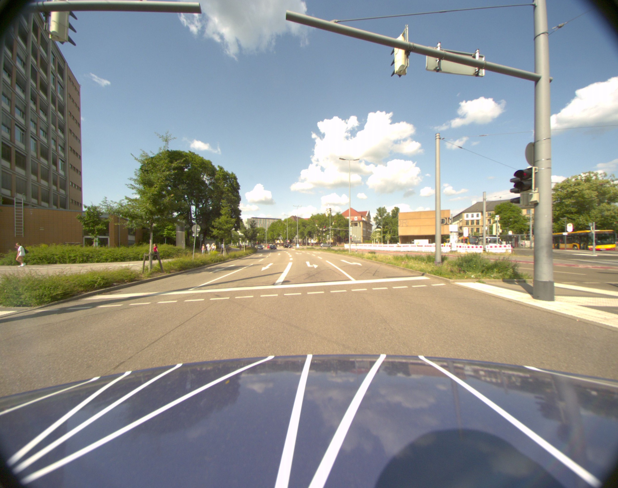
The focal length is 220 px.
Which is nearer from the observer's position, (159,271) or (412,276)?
(412,276)

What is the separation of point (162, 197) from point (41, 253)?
14.4 meters

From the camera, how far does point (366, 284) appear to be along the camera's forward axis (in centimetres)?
838

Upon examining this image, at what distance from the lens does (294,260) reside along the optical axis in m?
21.0

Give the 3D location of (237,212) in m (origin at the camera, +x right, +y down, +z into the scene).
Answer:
(-14.71, -6.78, 43.62)

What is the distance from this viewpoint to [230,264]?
18.8 metres

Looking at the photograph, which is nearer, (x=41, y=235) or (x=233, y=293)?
(x=233, y=293)

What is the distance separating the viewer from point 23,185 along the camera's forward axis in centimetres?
3036

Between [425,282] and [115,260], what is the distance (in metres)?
23.8

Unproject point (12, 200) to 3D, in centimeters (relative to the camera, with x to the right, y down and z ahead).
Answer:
(-3890, -596, 2831)

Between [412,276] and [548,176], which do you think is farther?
[412,276]

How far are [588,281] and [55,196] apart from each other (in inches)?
2558

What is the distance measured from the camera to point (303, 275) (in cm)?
1130

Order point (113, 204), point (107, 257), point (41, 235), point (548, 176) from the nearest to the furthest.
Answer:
point (548, 176), point (113, 204), point (107, 257), point (41, 235)

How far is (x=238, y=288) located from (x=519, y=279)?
35.6 feet

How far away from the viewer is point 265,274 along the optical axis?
11.9 m

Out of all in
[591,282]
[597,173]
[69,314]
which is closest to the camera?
[69,314]

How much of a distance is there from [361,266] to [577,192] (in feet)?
269

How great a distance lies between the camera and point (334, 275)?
433 inches

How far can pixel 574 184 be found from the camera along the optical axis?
6028 centimetres

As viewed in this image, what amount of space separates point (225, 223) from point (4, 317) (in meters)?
17.6

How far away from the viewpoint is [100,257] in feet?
60.5

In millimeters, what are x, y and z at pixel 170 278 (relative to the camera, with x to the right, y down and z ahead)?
(-7345, 1687, 11438)
